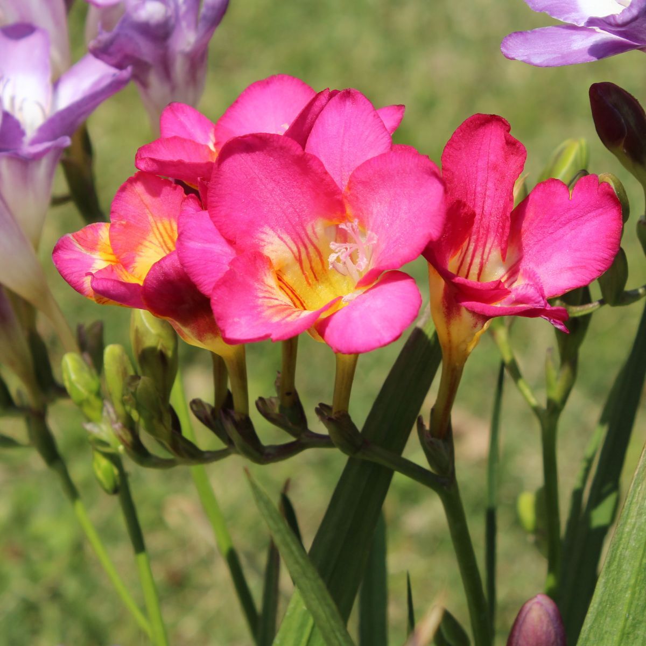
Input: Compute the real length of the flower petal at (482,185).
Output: 0.03 meters.
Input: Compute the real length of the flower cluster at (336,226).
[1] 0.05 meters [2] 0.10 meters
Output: [2]
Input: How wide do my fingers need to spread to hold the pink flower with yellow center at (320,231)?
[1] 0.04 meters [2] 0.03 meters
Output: [1]
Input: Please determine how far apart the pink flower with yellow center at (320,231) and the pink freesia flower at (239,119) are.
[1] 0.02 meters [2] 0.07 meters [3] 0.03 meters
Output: [3]
